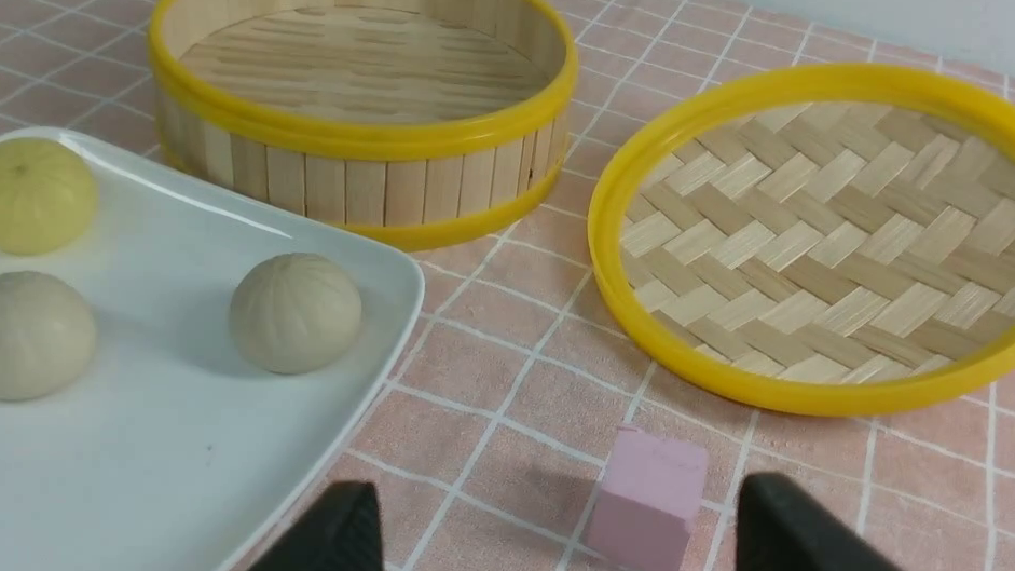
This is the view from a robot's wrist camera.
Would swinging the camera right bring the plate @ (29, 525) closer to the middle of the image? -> No.
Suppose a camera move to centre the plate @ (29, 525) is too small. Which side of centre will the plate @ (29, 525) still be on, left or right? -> Left.
